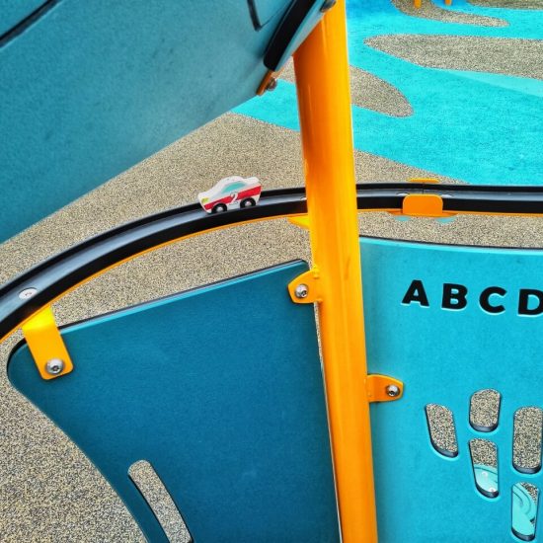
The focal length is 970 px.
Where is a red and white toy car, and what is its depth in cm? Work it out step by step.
Location: (231, 194)
Edge pixels: (200, 202), (261, 187)
Size in pixels = √((261 - 200)² + (202 - 187)²) = 63 px
Physical size ≈ 7.4 cm
Depth = focal length · physical size / size in pixels = 970 · 7.4 / 63 = 113.9 cm
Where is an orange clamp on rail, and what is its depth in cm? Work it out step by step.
Location: (46, 345)
Edge pixels: (36, 314), (58, 376)
Size in pixels = √((58 - 36)² + (376 - 314)²) = 66 px
Physical size ≈ 7.3 cm
Depth = focal length · physical size / size in pixels = 970 · 7.3 / 66 = 107.3 cm
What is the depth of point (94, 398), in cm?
113.4
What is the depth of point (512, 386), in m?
1.231
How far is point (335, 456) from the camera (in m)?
1.265
